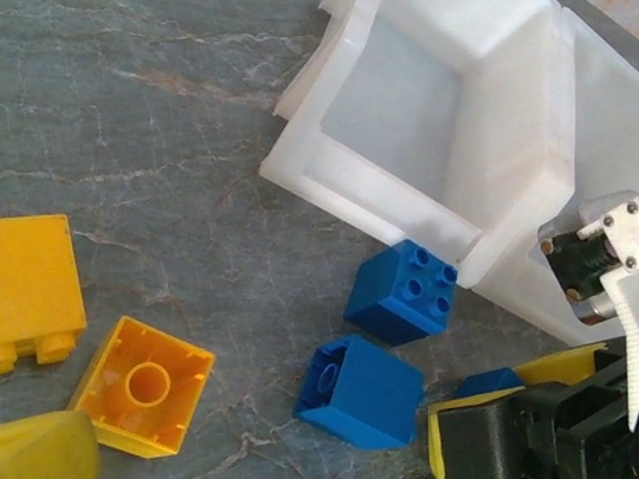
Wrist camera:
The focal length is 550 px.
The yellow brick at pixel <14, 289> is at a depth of 167 millimetres.
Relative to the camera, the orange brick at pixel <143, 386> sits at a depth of 171 millimetres.
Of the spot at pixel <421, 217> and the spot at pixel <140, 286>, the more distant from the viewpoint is the spot at pixel <421, 217>.
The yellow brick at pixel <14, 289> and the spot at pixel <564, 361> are 220 millimetres apart.
